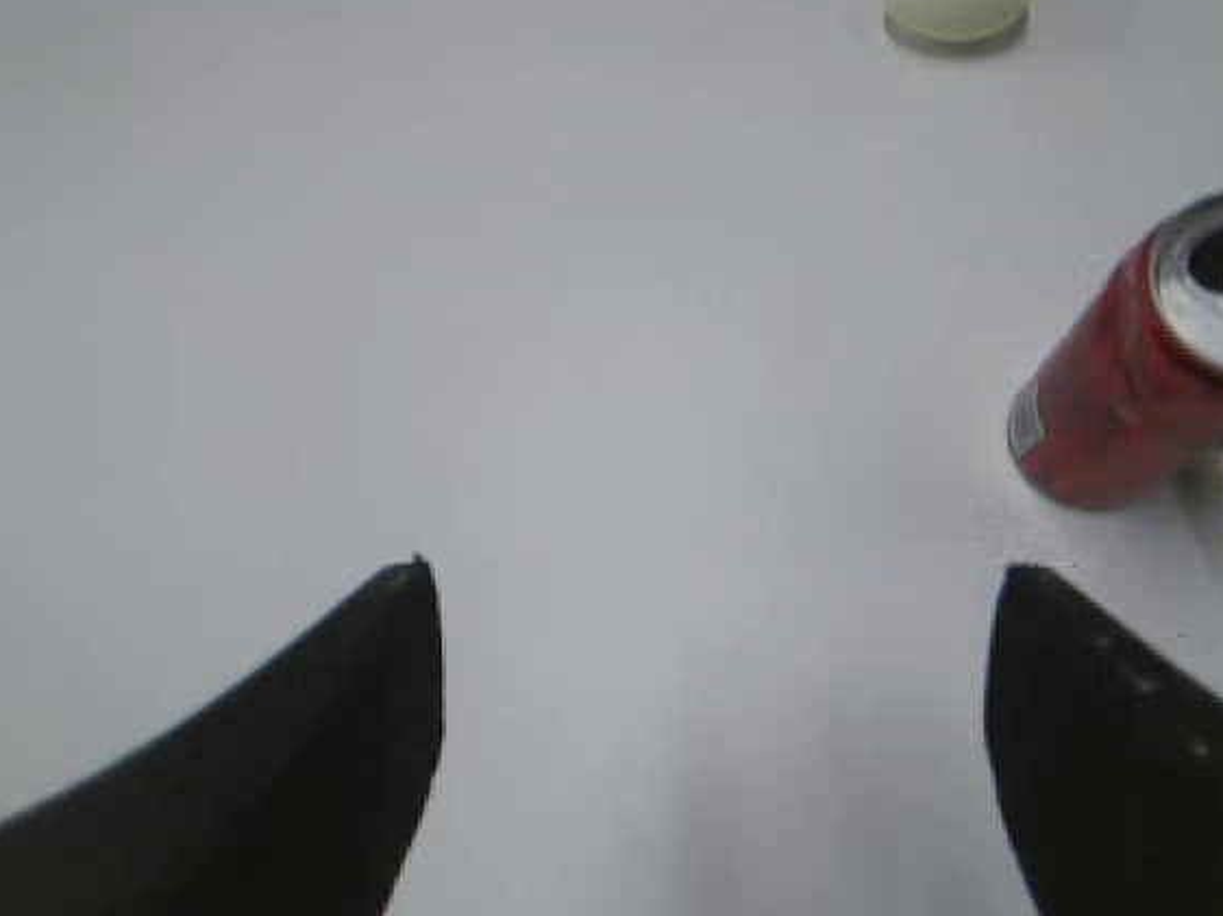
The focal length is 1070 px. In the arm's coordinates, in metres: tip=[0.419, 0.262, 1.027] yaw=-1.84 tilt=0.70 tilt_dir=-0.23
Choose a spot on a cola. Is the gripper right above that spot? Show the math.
Cola: pixel (1137, 379)
Going straight down, the gripper lands at: (718, 701)
Offset right in the image ≈ 0.106 m
Offset up in the image ≈ 0.076 m
Image right, in the arm's axes = (cos(yaw), sin(yaw)) = (cos(-1.84), sin(-1.84)) = (-0.266, -0.964)
Image up, in the arm's axes = (-sin(yaw), cos(yaw)) = (0.964, -0.266)
Move = offset right × image right + offset up × image up = 0.106 × (-0.266, -0.964) + 0.076 × (0.964, -0.266) = (0.045, -0.122) m
Goal = tip + move = (0.419, 0.262) + (0.045, -0.122) = (0.464, 0.140) m
Distance to move = √(0.045² + (-0.122)²) = 0.130 m
Lined up (within 0.02 m)? 0.130 ≥ 0.02, so no
